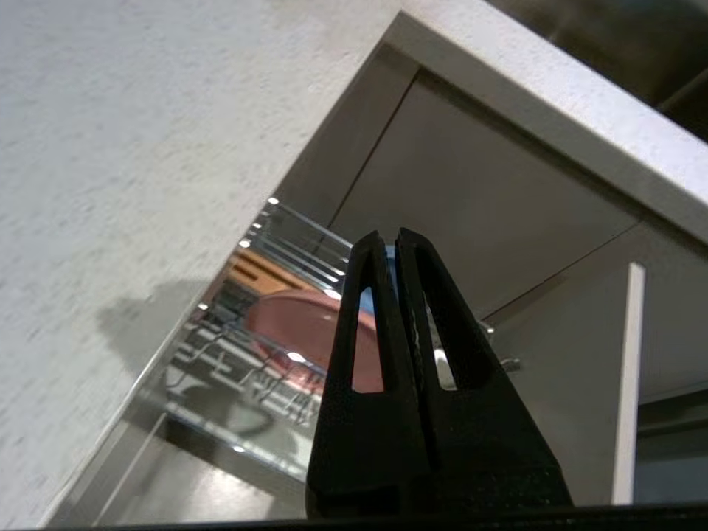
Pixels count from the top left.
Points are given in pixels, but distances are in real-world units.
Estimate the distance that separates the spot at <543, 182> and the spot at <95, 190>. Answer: ~0.505 metres
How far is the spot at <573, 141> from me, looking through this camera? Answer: ~0.520 metres
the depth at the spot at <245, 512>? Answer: ~0.896 metres
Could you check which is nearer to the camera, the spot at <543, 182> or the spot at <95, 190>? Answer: The spot at <95, 190>
